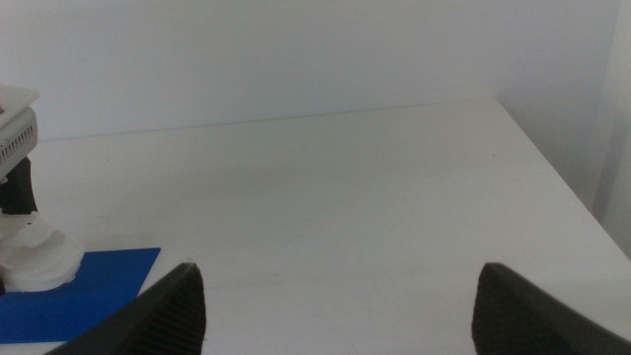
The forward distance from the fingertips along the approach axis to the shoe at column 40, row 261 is 19.5 centimeters.
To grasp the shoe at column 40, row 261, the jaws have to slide left.
